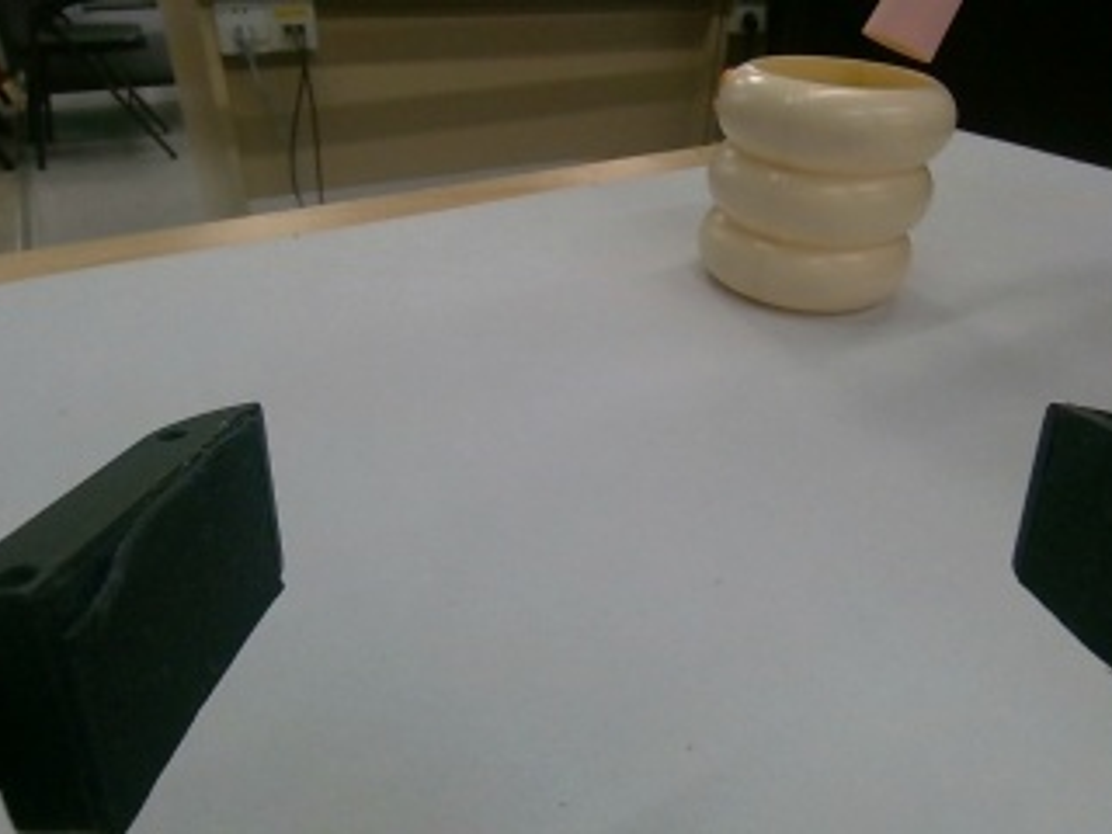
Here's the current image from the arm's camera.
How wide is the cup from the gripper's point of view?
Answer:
9.7 cm.
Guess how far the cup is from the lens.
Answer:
30.5 cm.
